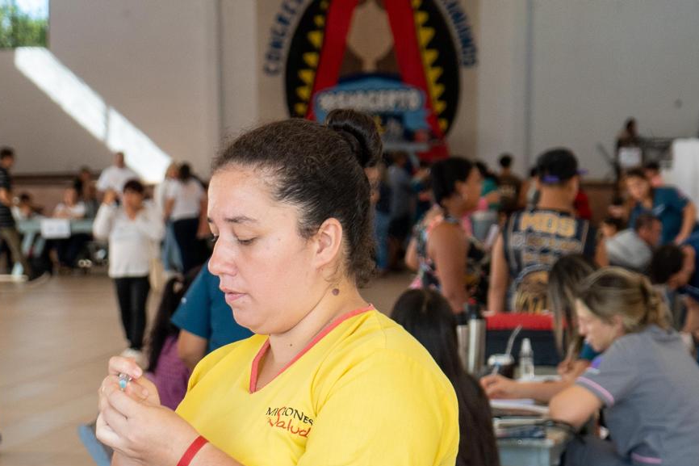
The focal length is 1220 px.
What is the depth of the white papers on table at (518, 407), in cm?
414.5
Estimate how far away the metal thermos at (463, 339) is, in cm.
446.9
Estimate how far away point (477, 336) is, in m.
4.49
